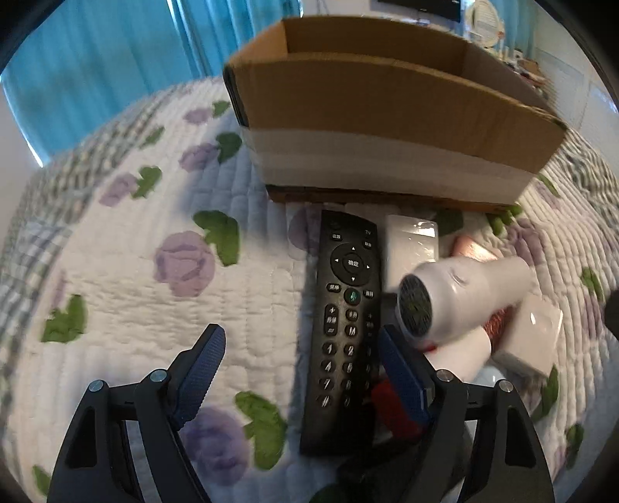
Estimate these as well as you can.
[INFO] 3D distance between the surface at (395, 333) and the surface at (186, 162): 8.5 inches.
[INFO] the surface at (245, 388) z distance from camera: 4.7 inches.
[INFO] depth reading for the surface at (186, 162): 7.5 inches.
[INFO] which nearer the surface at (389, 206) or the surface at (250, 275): The surface at (250, 275).
